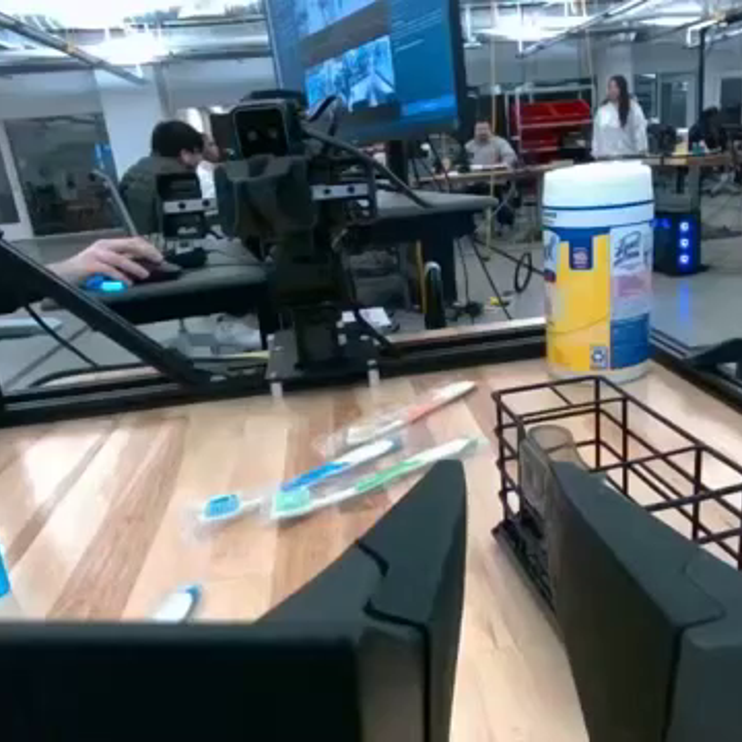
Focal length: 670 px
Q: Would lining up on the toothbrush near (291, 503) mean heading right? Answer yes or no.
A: No.
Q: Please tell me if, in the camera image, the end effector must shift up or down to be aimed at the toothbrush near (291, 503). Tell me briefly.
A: Down, as the camera sees it.
